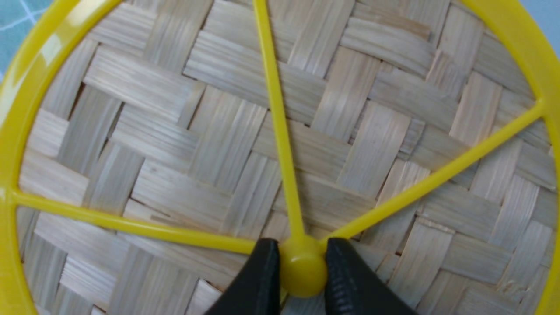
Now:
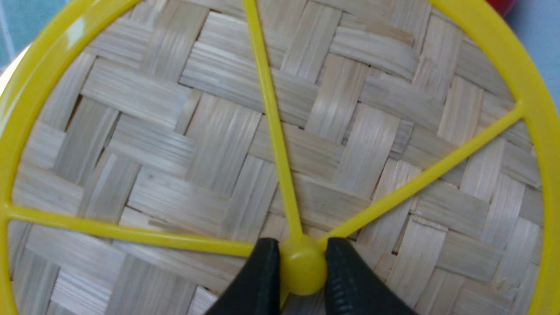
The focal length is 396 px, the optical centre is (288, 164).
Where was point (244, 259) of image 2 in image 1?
moved
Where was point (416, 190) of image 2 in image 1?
moved
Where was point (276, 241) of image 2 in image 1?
on the gripper
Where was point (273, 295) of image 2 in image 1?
on the gripper
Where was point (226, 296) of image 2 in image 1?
on the gripper
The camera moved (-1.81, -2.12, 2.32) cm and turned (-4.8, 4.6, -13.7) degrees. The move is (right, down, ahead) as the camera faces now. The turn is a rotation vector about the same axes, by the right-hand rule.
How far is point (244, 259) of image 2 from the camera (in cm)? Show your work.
Same point in image 1: it moved, so can't triangulate
Depth ~ 11.5 cm
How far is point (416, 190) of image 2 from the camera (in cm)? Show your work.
Same point in image 1: it moved, so can't triangulate
Depth ~ 11.6 cm
